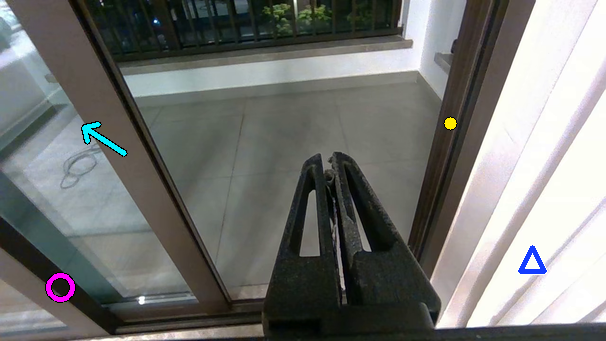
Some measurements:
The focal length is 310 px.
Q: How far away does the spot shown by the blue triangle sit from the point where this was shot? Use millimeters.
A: roughly 450 mm
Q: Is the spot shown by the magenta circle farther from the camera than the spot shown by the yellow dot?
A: yep
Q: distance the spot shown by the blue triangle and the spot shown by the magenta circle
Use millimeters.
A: roughly 1116 mm
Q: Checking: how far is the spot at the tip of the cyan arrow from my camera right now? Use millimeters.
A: roughly 535 mm
